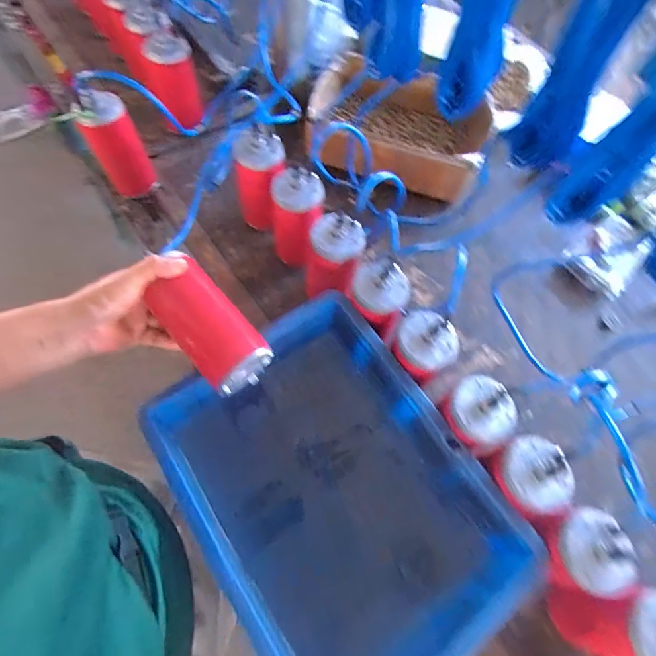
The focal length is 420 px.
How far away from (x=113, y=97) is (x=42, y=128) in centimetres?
138.3

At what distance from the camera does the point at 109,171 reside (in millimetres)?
792

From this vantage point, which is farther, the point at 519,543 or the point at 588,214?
the point at 588,214

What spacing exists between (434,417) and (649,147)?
0.61 m

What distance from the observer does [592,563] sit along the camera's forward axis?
0.44 metres

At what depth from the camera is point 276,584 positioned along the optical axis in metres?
0.62

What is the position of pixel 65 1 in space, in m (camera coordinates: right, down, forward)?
(-0.617, -0.769, 0.948)

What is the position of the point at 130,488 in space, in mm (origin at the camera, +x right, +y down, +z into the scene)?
(-229, 183, 499)

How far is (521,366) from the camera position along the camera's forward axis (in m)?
0.69

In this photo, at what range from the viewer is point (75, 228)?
1613 millimetres

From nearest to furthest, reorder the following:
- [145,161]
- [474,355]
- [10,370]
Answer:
1. [10,370]
2. [474,355]
3. [145,161]

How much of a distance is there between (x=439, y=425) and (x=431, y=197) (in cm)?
49.2

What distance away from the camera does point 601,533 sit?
44.9 cm

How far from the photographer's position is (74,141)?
175.3 cm

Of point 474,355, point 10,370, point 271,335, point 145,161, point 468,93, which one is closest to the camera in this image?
point 10,370

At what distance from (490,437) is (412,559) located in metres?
0.21

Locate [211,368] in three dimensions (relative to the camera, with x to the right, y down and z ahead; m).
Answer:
(-0.142, 0.047, 0.515)

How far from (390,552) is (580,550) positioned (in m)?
0.24

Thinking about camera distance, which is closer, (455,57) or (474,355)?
(455,57)

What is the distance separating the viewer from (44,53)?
4.071 ft

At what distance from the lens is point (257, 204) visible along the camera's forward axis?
72.5cm

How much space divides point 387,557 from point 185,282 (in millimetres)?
453

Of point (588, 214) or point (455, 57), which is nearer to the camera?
point (455, 57)
